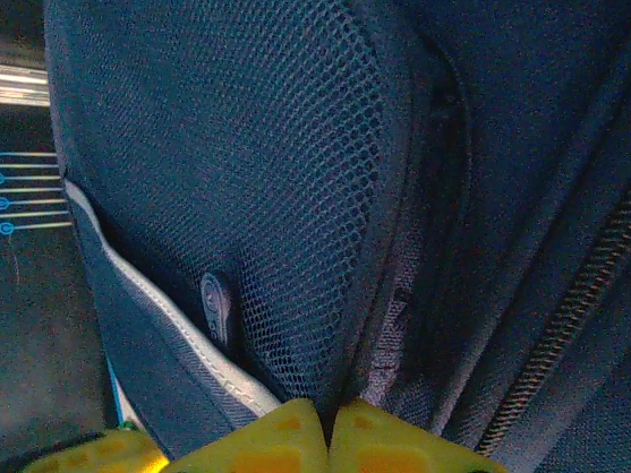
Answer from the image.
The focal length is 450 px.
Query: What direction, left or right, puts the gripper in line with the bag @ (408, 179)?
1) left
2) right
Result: 2) right
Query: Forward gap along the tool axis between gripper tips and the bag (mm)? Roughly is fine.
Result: 10 mm
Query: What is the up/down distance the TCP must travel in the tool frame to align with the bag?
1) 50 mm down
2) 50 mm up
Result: 2) 50 mm up
